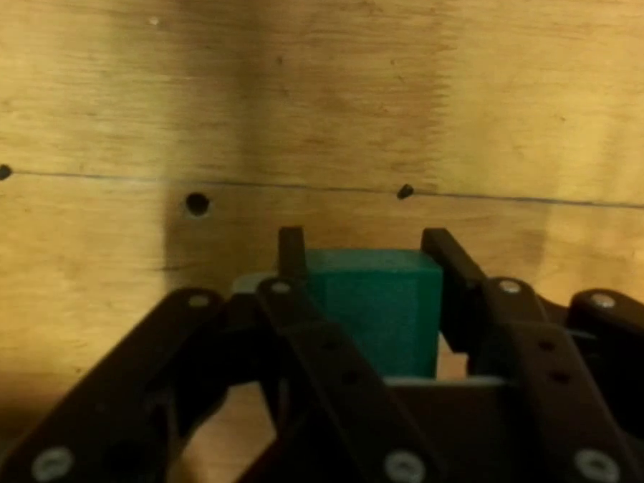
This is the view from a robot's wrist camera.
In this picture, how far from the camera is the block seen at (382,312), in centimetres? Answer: Around 14.7 cm.
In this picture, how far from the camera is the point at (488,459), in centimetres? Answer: Around 8.1 cm.
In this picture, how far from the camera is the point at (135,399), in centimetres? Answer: Around 8.5 cm.
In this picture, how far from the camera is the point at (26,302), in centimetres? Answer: Around 18.6 cm.
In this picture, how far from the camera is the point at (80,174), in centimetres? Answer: Around 17.9 cm.
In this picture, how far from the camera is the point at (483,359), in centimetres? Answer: Around 12.1 cm.
